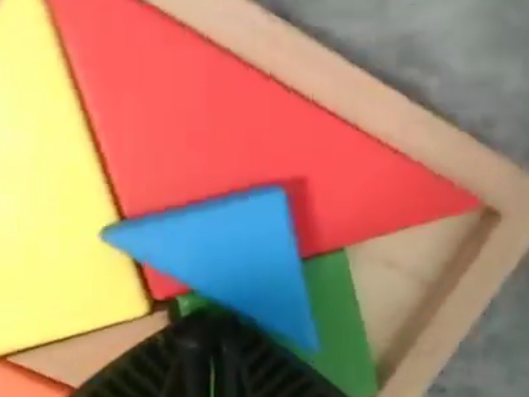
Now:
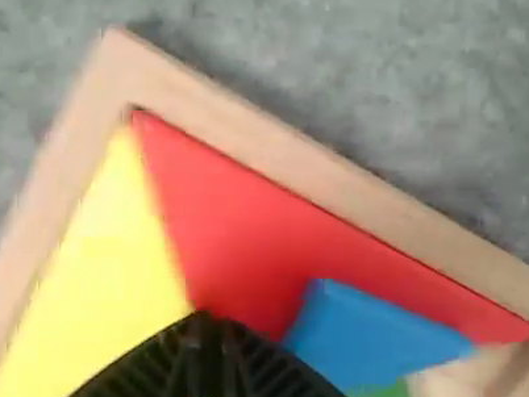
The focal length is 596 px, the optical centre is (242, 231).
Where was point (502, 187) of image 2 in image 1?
[443, 50]
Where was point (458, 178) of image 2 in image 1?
[397, 40]
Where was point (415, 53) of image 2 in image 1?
out of view
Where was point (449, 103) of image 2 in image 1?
out of view
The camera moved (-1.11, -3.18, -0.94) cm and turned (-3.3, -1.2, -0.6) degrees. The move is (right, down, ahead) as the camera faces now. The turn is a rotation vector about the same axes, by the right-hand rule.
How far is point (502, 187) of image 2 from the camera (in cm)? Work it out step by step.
In image 1: (443, 50)
Lens distortion: small
With the camera's turn undone = (443, 50) rotated by (3.3, 1.2, 0.6) degrees = (463, 13)
Shift in y = 13 - 187 = -174 px
Pixels from centre = 13 - 231 = -218 px
Depth = (focal length * move down - pixels from centre * move ahead) / shift = (596 * (-3.18) - (-218) * (-0.94)) / (-174) = (-1895.28 - 204.92) / (-174) = -2100.2 / (-174) = 12.1 cm
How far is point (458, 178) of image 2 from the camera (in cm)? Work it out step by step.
In image 1: (397, 40)
Lens distortion: small
With the camera's turn undone = (397, 40) rotated by (3.3, 1.2, 0.6) degrees = (416, 2)
Shift in y = 2 - 178 = -176 px
Pixels from centre = 2 - 231 = -229 px
Depth = (focal length * move down - pixels from centre * move ahead) / shift = (596 * (-3.18) - (-229) * (-0.94)) / (-176) = (-1895.28 - 215.26) / (-176) = -2110.54 / (-176) = 12.0 cm
